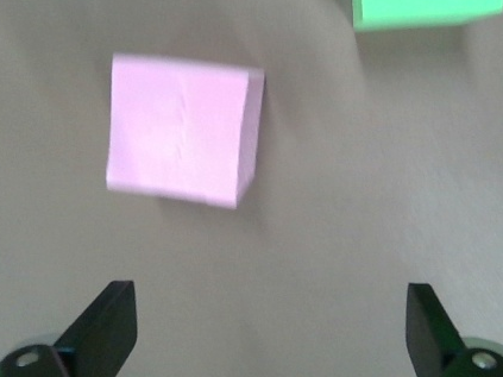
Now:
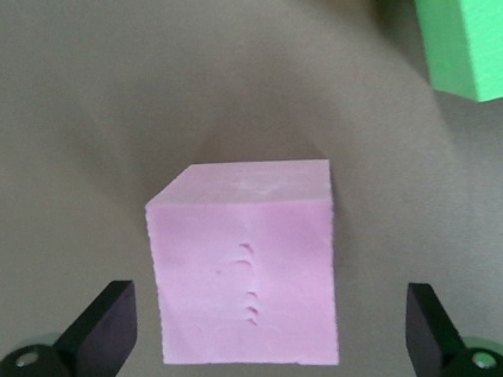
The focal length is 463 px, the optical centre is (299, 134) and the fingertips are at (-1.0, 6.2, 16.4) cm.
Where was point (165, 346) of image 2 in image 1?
[110, 168]
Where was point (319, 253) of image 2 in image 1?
[233, 116]
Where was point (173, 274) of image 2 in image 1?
[124, 114]
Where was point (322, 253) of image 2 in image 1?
[235, 115]
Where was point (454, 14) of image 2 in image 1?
out of view
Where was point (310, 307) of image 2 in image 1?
[221, 155]
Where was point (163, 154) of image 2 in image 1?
[138, 45]
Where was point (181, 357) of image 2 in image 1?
[119, 179]
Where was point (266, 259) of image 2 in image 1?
[194, 114]
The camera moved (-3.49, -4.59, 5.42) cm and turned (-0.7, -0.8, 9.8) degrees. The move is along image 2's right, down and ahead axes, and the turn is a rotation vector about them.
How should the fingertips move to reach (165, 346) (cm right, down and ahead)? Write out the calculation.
Match in image 1: (110, 168)
Lens distortion: small
With the camera's turn undone = (110, 168) rotated by (0.7, 0.8, -9.8) degrees = (126, 193)
Parallax in y = 193 - 346 = -153 px
Pixels from centre = 193 - 134 = 59 px
Depth = (focal length · move down - pixels from centre · move ahead) / parallax = (463 · (-4.59) - 59 · 5.42) / (-153) = (-2125.17 - 319.78) / (-153) = -2444.95 / (-153) = 16.0 cm
Right of the camera = (x - centre x) · depth / focal length = (165 - 299) · 16.0 / 463 = -4.6 cm
Down from the camera = (y - centre y) · depth / focal length = (346 - 134) · 16.0 / 463 = 7.3 cm
Offset = (right, down, depth) - fingertips = (-4.6, 7.3, 16.0) - (-1.0, 6.2, 16.4) = (-3.6, 1.1, -0.4) cm
Between the fingers? maybe
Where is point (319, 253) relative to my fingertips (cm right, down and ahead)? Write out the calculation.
Match in image 1: (233, 116)
Lens distortion: small
With the camera's turn undone = (233, 116) rotated by (0.7, 0.8, -9.8) degrees = (237, 121)
Parallax in y = 121 - 253 = -132 px
Pixels from centre = 121 - 134 = -13 px
Depth = (focal length · move down - pixels from centre · move ahead) / parallax = (463 · (-4.59) - (-13) · 5.42) / (-132) = (-2125.17 - (-70.46)) / (-132) = -2054.71 / (-132) = 15.6 cm
Right of the camera = (x - centre x) · depth / focal length = (319 - 299) · 15.6 / 463 = 0.7 cm
Down from the camera = (y - centre y) · depth / focal length = (253 - 134) · 15.6 / 463 = 4.0 cm
Offset = (right, down, depth) - fingertips = (0.7, 4.0, 15.6) - (-1.0, 6.2, 16.4) = (1.7, -2.2, -0.8) cm
Between the fingers? no
